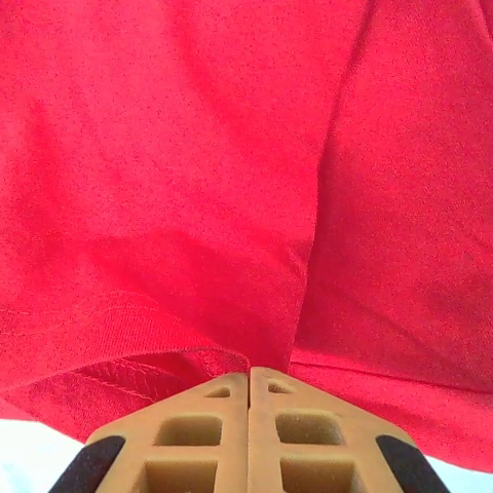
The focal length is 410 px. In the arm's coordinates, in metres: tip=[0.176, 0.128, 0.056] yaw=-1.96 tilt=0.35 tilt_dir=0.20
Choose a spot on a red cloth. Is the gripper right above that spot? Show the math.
Red cloth: pixel (179, 185)
Where the gripper would land: (270, 342)
Offset right in the image ≈ -0.028 m
Offset up in the image ≈ 0.046 m
Image right, in the arm's axes = (cos(yaw), sin(yaw)) = (cos(-1.96), sin(-1.96)) = (-0.379, -0.925)
Image up, in the arm's axes = (-sin(yaw), cos(yaw)) = (0.925, -0.379)
Move = offset right × image right + offset up × image up = -0.028 × (-0.379, -0.925) + 0.046 × (0.925, -0.379) = (0.053, 0.008) m
Goal = tip + move = (0.176, 0.128) + (0.053, 0.008) = (0.229, 0.136) m
Distance to move = √(0.053² + 0.008²) = 0.054 m
Lined up (within 0.02 m)? 0.054 ≥ 0.02, so no
